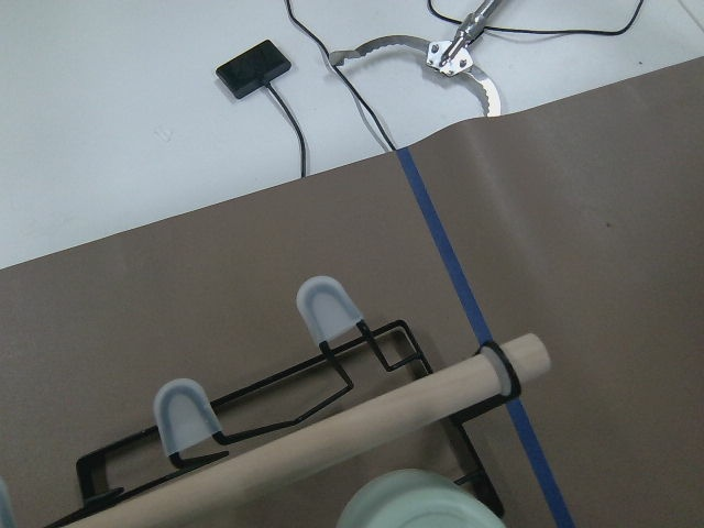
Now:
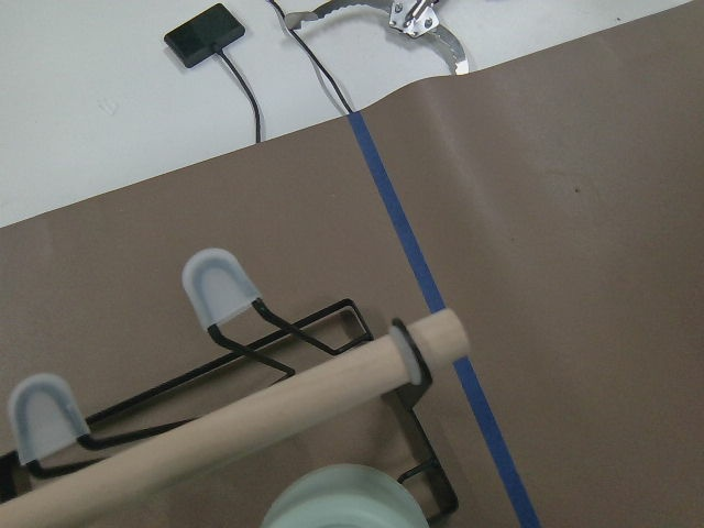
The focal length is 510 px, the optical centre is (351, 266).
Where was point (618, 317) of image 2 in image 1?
[648, 343]
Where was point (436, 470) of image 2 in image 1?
[482, 479]
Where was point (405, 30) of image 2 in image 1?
[441, 69]
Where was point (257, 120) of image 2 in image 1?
[303, 152]
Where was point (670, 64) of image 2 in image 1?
[693, 111]
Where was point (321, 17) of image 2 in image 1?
[363, 55]
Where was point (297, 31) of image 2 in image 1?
[340, 67]
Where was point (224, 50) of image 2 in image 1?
[272, 83]
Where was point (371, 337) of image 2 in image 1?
[422, 355]
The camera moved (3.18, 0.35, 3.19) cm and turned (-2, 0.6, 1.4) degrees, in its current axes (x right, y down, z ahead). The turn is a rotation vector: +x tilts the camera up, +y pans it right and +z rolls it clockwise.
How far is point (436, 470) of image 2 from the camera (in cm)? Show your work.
Same point in image 1: (482, 479)
Lens distortion: small
Without the rotation = (482, 479) rotated by (2, -0.6, -1.4) degrees = (479, 455)
Disparity in x = 479 - 436 = 43 px
Pixels from centre = 479 - 351 = 128 px
Depth = (focal length × move right - pixels from centre × move ahead) / disparity = (510 × 3.18 - 128 × 3.19) / 43 = (1621.8 - 408.32) / 43 = 1213.48 / 43 = 28.2 cm
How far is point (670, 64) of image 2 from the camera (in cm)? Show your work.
Same point in image 1: (693, 111)
Lens distortion: small
Without the rotation = (693, 111) rotated by (2, -0.6, -1.4) degrees = (685, 84)
Disparity in y = 84 - 64 = 20 px
Pixels from centre = 84 - 266 = -182 px
Depth = (focal length × move down - pixels from centre × move ahead) / disparity = (510 × 0.35 - (-182) × 3.19) / 20 = (178.5 - (-580.58)) / 20 = 759.08 / 20 = 38.0 cm
